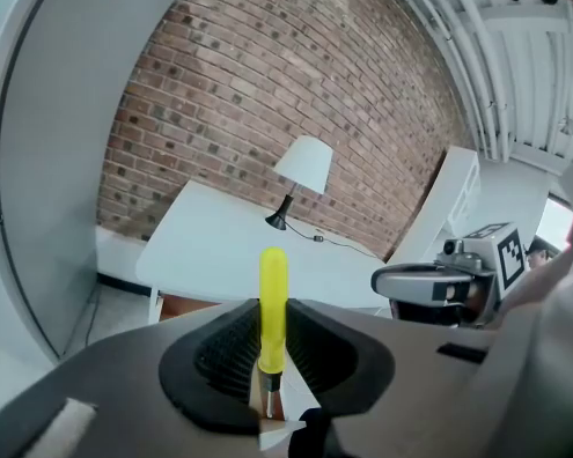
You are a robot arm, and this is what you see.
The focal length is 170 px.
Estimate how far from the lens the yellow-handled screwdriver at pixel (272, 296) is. About 11 cm
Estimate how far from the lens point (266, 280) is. About 11 cm
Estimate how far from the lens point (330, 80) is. About 70 cm
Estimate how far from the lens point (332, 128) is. About 83 cm
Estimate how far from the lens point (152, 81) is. About 44 cm
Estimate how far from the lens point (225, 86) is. About 56 cm
